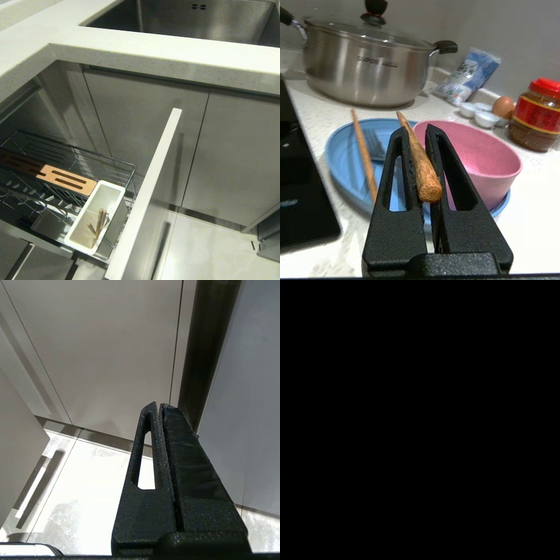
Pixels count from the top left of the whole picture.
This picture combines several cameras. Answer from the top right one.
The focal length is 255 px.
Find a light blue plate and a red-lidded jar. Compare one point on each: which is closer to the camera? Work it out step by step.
Light blue plate: pixel (345, 155), depth ≈ 27.9 cm
Red-lidded jar: pixel (542, 114), depth ≈ 40.8 cm
Comparison: 27.9 < 40.8
Closer: light blue plate
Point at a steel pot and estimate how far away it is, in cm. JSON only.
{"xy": [364, 66], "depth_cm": 40.6}
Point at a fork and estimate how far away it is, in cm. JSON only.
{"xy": [375, 144], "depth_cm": 32.3}
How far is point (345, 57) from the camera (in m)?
0.402
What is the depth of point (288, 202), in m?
0.206
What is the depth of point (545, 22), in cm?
49.7
